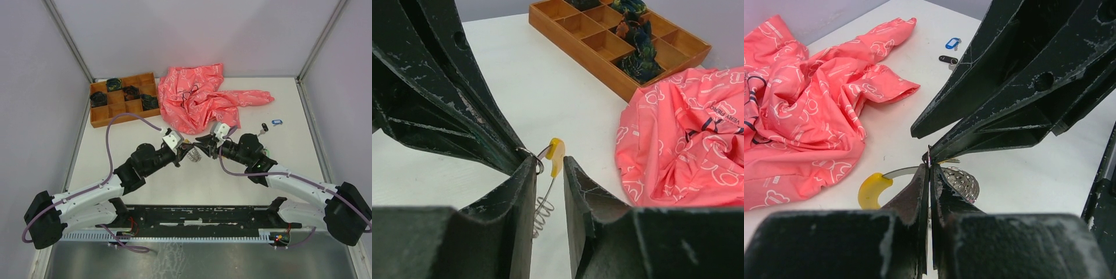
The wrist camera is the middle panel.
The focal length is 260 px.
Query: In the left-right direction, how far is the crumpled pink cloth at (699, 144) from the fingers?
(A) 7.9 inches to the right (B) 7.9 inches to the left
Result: (A)
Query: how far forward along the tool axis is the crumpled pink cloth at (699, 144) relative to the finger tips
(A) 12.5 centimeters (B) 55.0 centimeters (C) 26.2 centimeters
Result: (A)
